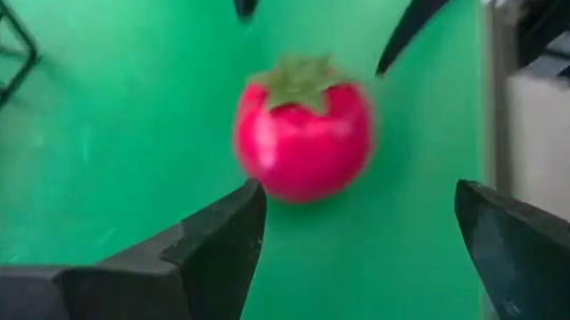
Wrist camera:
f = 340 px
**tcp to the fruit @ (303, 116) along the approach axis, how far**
It's 1.6 inches.

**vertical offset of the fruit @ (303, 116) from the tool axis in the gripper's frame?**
Moving 0.5 inches up aligns it.

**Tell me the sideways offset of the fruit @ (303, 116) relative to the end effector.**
0.9 inches left, roughly.

